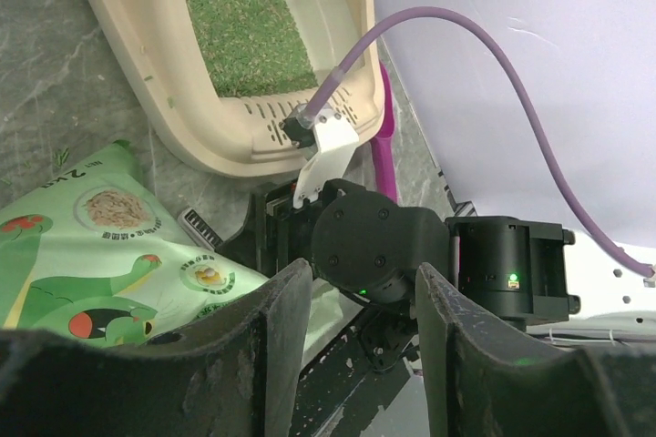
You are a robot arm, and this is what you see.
(1) Turn this picture through a full turn: is the green litter bag @ 106,277 then on the right or left of it?
Solution: left
(2) If the camera had to face away from the green litter bag @ 106,277, which way would it rotate, left or right?
Solution: right
